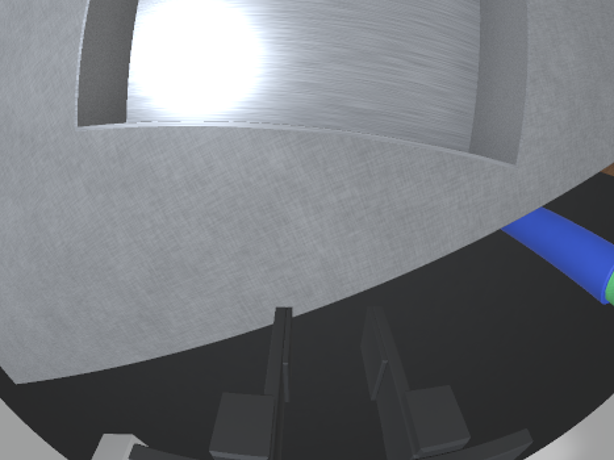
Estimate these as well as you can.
From the camera's point of view, is the bin at (313,59) or the point at (347,396) farther away?
point at (347,396)

For the log: distance between the bin at (313,59) and the point at (347,396), in inches?
57

Please give distance of the point at (157,145) from the point at (291,80). In inches, please.
5

Tell me the distance from the viewpoint to the point at (501,375). In inches, please.
52

Okay, how far behind the point at (157,145) does the point at (182,419) sit, in inches?
46

